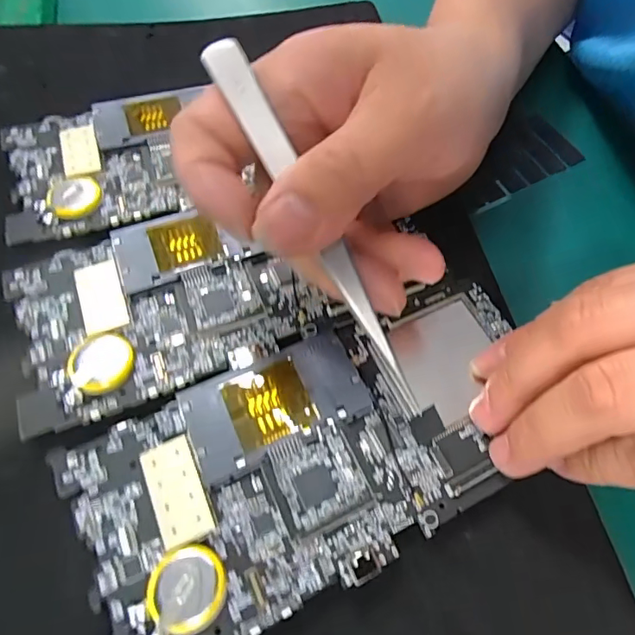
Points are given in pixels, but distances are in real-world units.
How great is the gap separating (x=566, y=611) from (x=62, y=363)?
177 mm

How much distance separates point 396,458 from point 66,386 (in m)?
0.11

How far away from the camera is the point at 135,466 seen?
0.17 meters

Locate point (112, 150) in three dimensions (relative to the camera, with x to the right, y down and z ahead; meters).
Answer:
(-0.089, -0.074, 0.229)

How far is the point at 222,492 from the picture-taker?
0.523 ft

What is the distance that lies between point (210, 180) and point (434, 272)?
0.243ft

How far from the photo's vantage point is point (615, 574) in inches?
5.65

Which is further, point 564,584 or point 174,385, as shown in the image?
point 174,385

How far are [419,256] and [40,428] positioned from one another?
131 millimetres

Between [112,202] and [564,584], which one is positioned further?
[112,202]

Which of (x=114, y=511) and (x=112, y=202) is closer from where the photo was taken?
(x=114, y=511)

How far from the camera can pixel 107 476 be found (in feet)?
0.54

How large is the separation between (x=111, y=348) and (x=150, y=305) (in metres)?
0.02

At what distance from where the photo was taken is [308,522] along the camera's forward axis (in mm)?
154

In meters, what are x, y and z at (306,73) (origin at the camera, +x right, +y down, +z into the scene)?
(-0.003, -0.072, 0.145)

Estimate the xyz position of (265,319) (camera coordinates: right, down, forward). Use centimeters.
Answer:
(-1.8, 0.0, 18.8)

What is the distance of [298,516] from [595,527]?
0.09 m

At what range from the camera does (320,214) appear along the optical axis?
0.14m

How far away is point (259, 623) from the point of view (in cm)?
14.2

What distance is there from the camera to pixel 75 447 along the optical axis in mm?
169

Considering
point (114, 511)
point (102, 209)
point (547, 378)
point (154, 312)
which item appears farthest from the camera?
point (102, 209)

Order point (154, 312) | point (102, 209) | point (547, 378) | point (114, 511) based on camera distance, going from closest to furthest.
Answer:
point (547, 378)
point (114, 511)
point (154, 312)
point (102, 209)

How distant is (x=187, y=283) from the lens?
0.646ft
